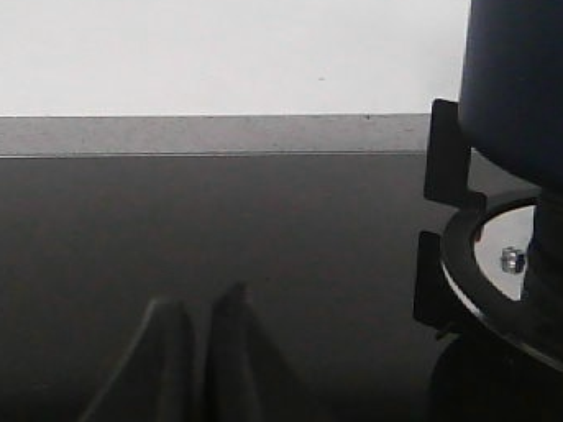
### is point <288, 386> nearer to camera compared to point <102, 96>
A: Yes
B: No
A

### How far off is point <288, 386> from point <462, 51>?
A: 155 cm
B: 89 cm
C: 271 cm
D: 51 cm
D

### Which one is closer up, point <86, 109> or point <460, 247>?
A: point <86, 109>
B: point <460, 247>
B

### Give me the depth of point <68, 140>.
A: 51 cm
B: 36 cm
A

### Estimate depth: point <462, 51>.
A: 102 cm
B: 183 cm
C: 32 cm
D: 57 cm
D

